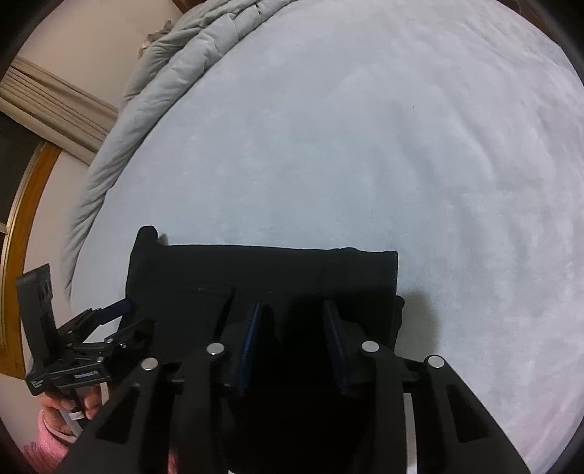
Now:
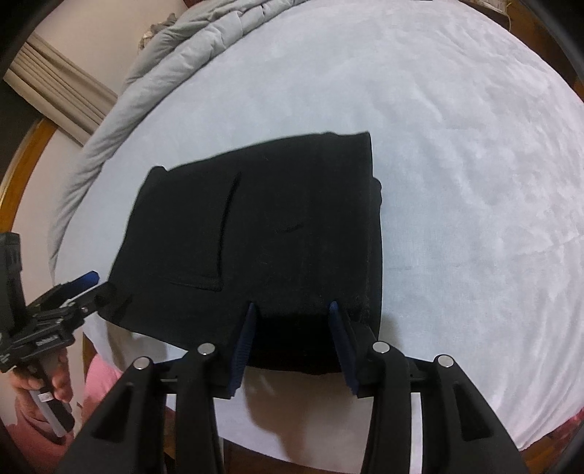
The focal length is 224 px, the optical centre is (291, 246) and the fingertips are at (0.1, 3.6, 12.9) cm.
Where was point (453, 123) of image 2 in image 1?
[506, 179]
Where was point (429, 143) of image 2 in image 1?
[476, 221]
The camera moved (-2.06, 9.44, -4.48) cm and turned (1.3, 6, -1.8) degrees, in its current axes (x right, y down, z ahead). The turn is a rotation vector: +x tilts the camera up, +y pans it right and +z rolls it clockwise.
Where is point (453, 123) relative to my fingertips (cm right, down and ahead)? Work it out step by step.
Same point in image 1: (506, 179)
Lens distortion: too large to triangulate
Depth by eye ≈ 17.4 cm
Right of the camera ≈ 18.4 cm
Down from the camera ≈ -14.0 cm
Offset = (right, down, depth) - fingertips = (18.4, -14.0, 17.4) - (0.1, 3.6, 12.9) = (18.3, -17.6, 4.5) cm
Would the fingertips close on that exact spot? no
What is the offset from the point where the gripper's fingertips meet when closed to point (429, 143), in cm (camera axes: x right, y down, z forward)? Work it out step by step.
Same point in image 1: (476, 221)
Lens distortion: too large to triangulate
Depth by eye ≈ 17.9 cm
Right of the camera ≈ 14.2 cm
Down from the camera ≈ -10.6 cm
Offset = (right, down, depth) - fingertips = (14.2, -10.6, 17.9) - (0.1, 3.6, 12.9) = (14.1, -14.2, 5.0) cm
Would the fingertips close on that exact spot? no
